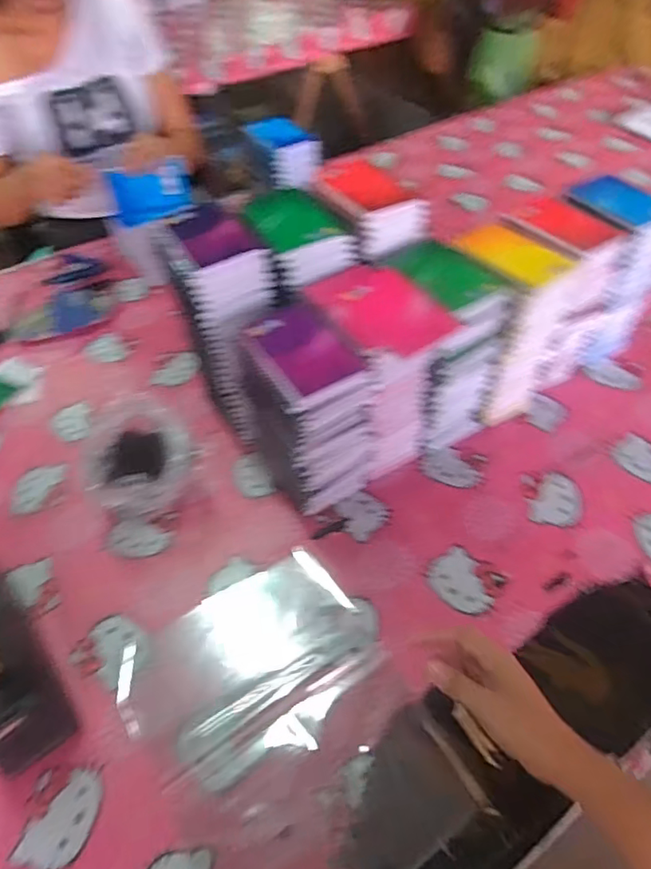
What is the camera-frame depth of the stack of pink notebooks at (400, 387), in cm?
69.2
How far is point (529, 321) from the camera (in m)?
0.698
